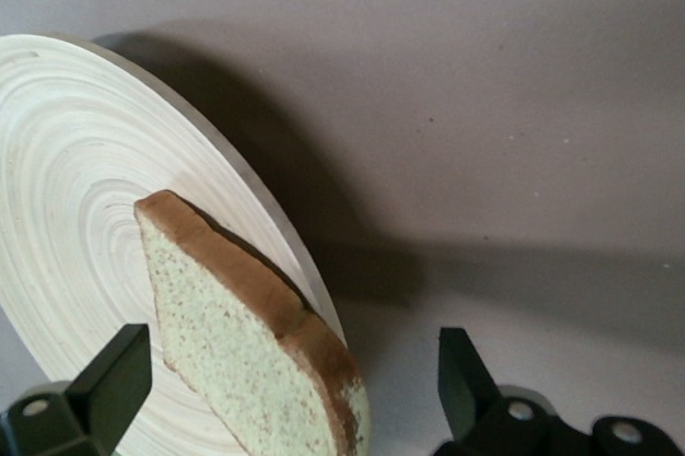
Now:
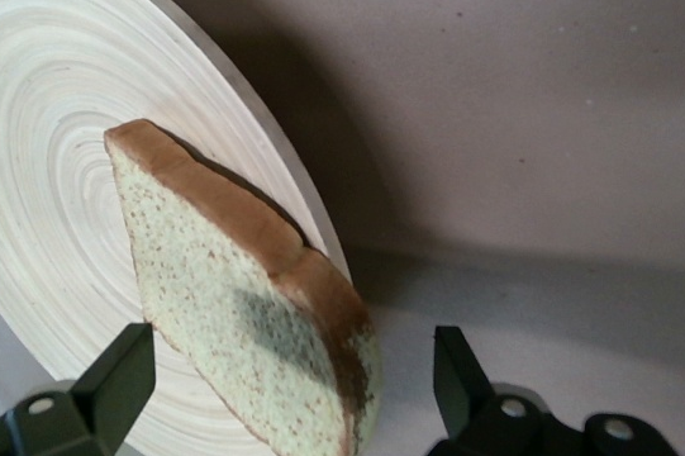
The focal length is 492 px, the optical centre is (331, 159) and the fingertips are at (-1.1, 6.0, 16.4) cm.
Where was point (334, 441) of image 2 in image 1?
out of view
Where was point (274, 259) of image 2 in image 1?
[279, 322]
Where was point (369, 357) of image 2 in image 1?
[358, 405]
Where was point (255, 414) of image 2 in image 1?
[263, 451]
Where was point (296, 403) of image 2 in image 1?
[298, 443]
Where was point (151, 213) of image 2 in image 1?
[174, 274]
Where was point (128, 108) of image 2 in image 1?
[153, 179]
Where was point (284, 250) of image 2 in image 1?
[288, 314]
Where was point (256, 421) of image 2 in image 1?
out of view
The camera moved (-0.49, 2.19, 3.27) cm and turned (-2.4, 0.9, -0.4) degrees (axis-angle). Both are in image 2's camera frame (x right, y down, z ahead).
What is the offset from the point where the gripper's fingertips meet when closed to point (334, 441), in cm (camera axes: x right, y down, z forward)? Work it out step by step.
Same point in image 1: out of view, so can't triangulate
Estimated depth ≈ 15.7 cm
Right of the camera = (x - centre x) × depth / focal length = (334 - 331) × 15.7 / 492 = 0.1 cm
Down from the camera = (y - centre y) × depth / focal length = (441 - 159) × 15.7 / 492 = 9.0 cm
Offset = (right, down, depth) - fingertips = (0.1, 9.0, 15.7) - (-1.1, 6.0, 16.4) = (1.2, 3.0, -0.7) cm
Between the fingers? no
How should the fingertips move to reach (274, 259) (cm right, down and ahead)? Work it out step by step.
Same point in image 1: (279, 322)
Lens distortion: small
Corrected for the turn = (279, 322) rotated by (2.4, -0.9, 0.4) degrees = (271, 299)
Disparity in y = 299 - 259 = 40 px
Pixels from centre = 299 - 159 = 140 px
Depth = (focal length × move down - pixels from centre × move ahead) / disparity = (492 × 2.19 - 140 × 3.27) / 40 = (1077.48 - 457.8) / 40 = 619.68 / 40 = 15.5 cm
Right of the camera = (x - centre x) × depth / focal length = (274 - 331) × 15.5 / 492 = -1.8 cm
Down from the camera = (y - centre y) × depth / focal length = (259 - 159) × 15.5 / 492 = 3.2 cm
Offset = (right, down, depth) - fingertips = (-1.8, 3.2, 15.5) - (-1.1, 6.0, 16.4) = (-0.7, -2.8, -0.9) cm
Between the fingers? no
